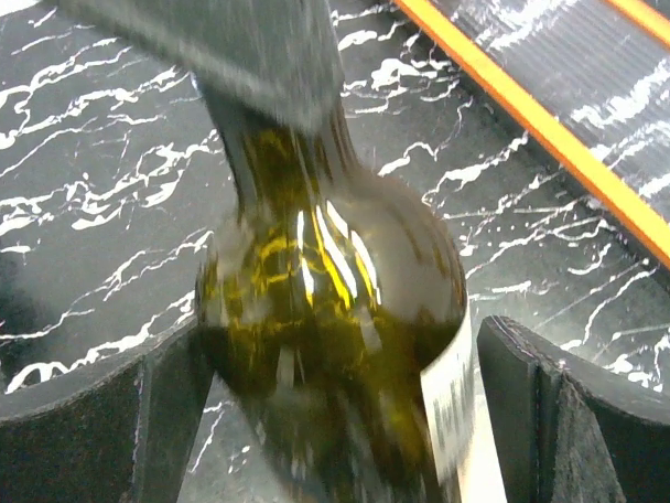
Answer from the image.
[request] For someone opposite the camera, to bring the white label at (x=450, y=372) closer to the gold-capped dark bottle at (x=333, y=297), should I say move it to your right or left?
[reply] right
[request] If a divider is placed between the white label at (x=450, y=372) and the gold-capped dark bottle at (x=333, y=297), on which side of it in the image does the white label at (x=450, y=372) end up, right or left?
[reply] right
